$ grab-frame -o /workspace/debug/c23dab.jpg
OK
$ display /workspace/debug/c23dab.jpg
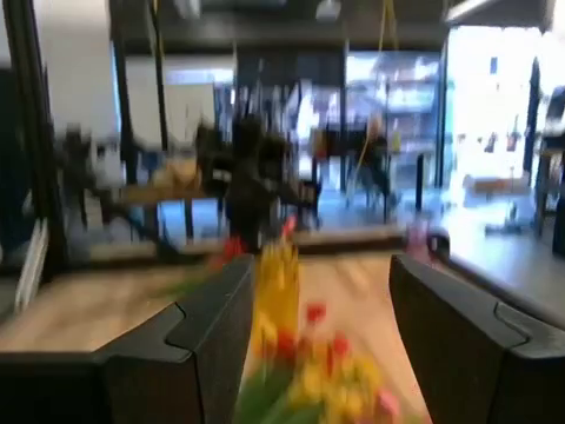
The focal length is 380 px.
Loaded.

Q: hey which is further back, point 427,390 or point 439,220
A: point 439,220
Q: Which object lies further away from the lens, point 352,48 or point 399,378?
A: point 352,48
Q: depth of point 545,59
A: 4.36 m
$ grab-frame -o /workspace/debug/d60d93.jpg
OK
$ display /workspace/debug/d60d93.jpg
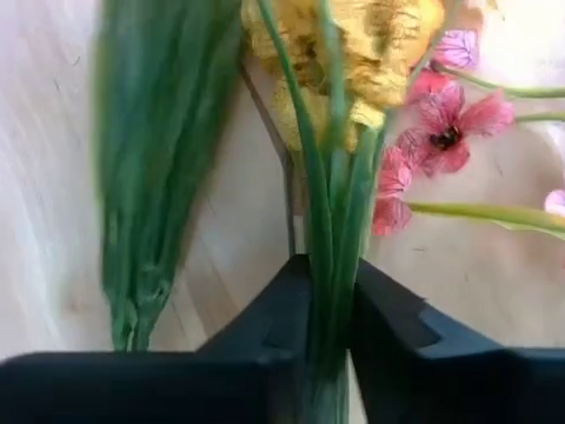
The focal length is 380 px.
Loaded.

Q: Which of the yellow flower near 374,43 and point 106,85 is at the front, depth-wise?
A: the yellow flower near 374,43
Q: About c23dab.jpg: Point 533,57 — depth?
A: 4.54 m
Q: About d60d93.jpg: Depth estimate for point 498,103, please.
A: 0.12 m
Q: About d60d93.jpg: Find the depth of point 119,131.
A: 0.12 m
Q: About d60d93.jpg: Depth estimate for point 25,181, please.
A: 0.13 m
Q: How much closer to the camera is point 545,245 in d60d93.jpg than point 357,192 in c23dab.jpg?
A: 4.45 m
